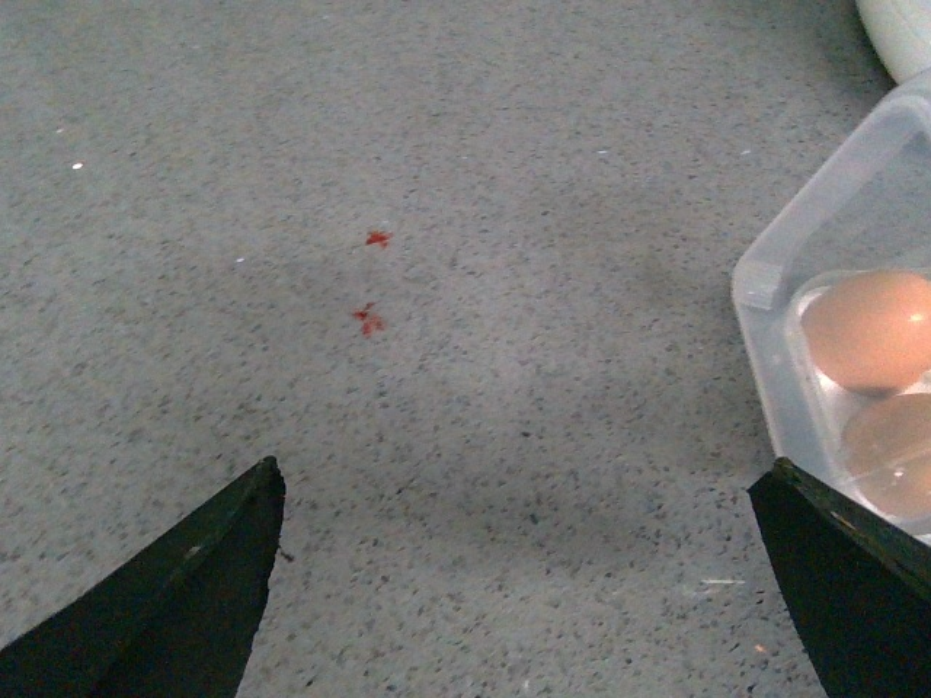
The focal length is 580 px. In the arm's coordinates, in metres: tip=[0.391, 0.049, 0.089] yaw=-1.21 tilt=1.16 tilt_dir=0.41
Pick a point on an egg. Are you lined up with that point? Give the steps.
Egg: at (867, 326)
Going straight down, the gripper lands at: (517, 628)
Offset right in the picture ≈ 0.121 m
Offset up in the picture ≈ 0.079 m
Picture right, in the arm's axes = (cos(yaw), sin(yaw)) = (cos(-1.21), sin(-1.21)) = (0.353, -0.936)
Picture up, in the arm's axes = (-sin(yaw), cos(yaw)) = (0.936, 0.353)
Move = offset right × picture right + offset up × picture up = 0.121 × (0.353, -0.936) + 0.079 × (0.936, 0.353) = (0.117, -0.085) m
New position = tip + move = (0.391, 0.049) + (0.117, -0.085) = (0.508, -0.036) m
Length of the move = √(0.117² + (-0.085)²) = 0.145 m
Lined up (within 0.02 m)? 0.145 ≥ 0.02, so no
